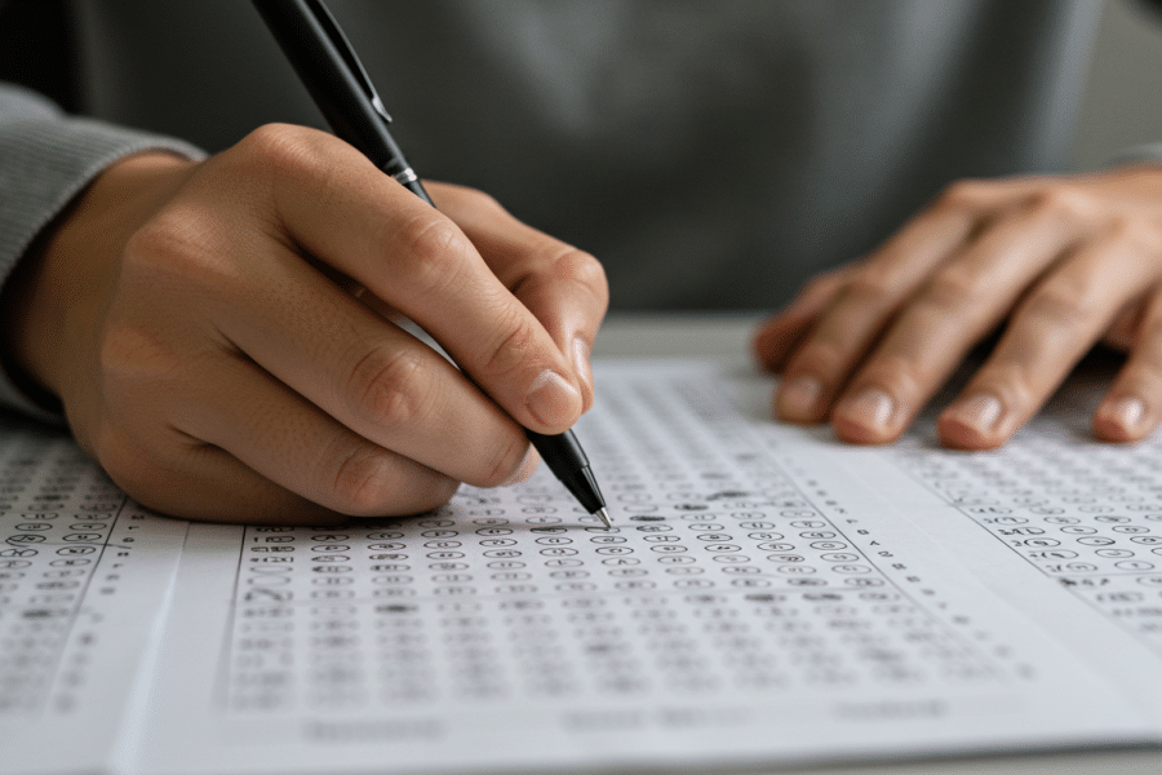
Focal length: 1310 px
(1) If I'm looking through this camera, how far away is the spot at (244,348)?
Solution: 0.252 meters
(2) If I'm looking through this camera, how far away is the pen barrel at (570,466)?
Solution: 0.262 meters
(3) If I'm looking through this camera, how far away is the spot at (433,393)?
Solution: 0.246 meters
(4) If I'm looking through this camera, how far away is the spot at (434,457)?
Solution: 0.253 meters
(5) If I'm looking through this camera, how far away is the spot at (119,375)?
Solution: 0.258 meters
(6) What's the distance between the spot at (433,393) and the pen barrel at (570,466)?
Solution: 0.034 meters
